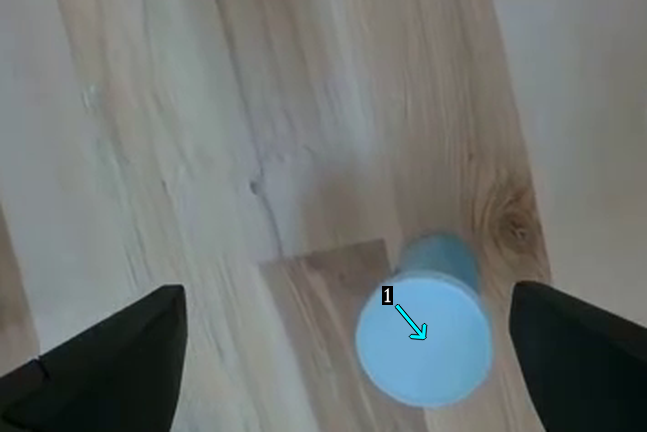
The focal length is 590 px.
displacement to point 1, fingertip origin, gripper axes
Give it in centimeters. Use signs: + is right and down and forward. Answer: [1.5, 0.6, 0.1]
